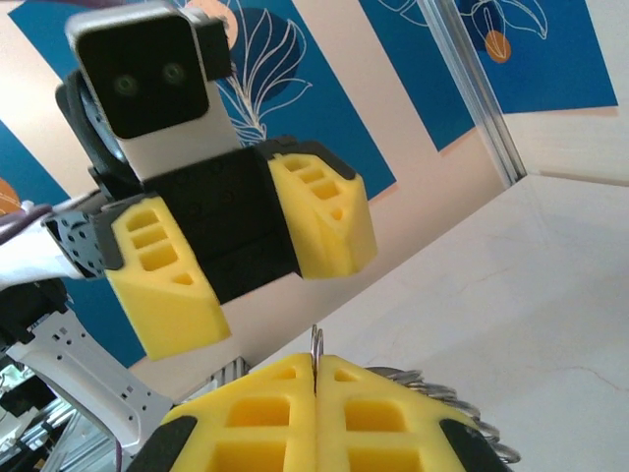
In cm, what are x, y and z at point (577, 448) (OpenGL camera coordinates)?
(24.0, -19.3, -34.7)

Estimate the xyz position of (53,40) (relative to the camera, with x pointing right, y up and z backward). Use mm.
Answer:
(-435, 328, -642)

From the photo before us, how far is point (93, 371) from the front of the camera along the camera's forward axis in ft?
1.48

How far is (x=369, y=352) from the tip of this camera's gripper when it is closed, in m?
0.56

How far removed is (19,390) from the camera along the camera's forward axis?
1.15m

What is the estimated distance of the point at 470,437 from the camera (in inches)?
2.32

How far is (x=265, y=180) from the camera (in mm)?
176

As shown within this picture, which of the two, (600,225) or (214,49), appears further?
(600,225)

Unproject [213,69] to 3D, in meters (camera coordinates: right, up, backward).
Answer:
(-0.042, 0.071, -0.163)

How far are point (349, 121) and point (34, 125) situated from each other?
0.57 meters

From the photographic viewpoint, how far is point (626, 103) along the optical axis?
0.54 meters

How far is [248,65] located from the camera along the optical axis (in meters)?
0.71

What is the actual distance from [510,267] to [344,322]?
304 mm

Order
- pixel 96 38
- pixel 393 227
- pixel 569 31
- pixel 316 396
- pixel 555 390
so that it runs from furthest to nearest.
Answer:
pixel 393 227
pixel 569 31
pixel 555 390
pixel 96 38
pixel 316 396

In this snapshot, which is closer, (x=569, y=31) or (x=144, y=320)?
(x=144, y=320)

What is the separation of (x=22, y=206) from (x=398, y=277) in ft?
2.33

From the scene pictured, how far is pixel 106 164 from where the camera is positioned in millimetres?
243

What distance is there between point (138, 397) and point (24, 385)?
3.156 ft

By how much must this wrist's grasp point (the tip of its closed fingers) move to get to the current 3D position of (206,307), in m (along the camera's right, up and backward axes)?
(-0.030, 0.014, -0.011)

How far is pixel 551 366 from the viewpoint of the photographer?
1.393 ft

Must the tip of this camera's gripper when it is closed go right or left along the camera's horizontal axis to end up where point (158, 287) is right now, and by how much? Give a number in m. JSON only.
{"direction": "left", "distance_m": 0.045}

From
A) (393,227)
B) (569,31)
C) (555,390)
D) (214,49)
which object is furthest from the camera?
(393,227)

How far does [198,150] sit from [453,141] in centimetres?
75.2

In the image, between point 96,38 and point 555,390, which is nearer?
point 96,38

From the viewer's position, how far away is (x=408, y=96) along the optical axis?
0.78 meters

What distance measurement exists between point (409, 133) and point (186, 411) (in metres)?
0.80

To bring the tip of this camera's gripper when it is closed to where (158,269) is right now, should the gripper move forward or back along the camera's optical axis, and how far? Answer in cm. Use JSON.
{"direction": "forward", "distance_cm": 2.2}
